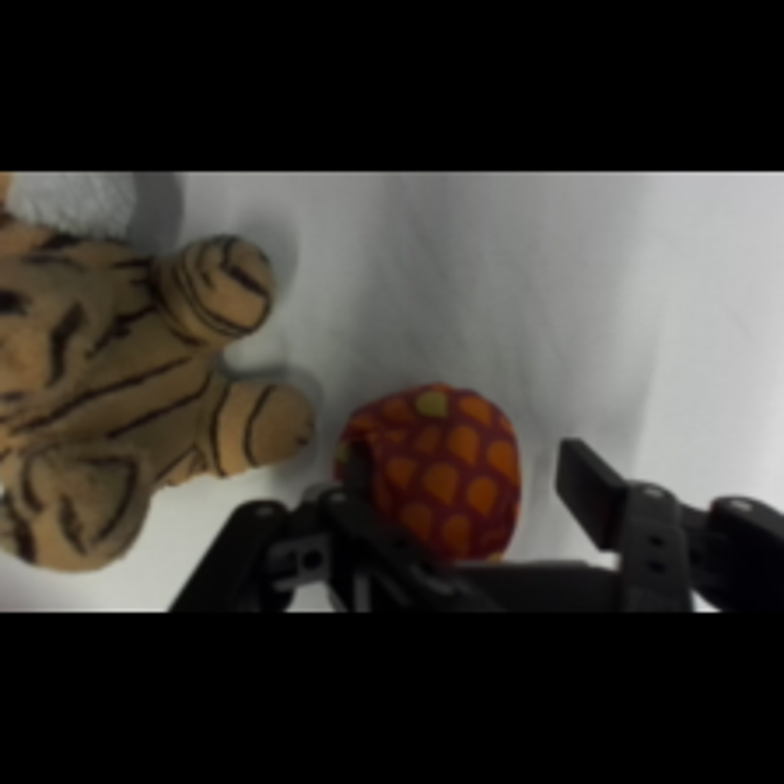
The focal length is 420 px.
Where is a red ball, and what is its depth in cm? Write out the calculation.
Location: (435, 470)
Edges: (362, 406), (516, 516)
Size in the image = sqrt((516 - 362)^2 + (516 - 406)^2) = 189 px
Actual size: about 6.1 cm
Depth = focal length * actual size / size in the image = 420 * 6.1 / 189 = 13.6 cm
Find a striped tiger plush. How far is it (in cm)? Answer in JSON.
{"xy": [124, 404], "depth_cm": 11.6}
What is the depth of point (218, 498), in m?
0.160
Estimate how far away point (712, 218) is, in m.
0.171
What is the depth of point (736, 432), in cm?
18.4
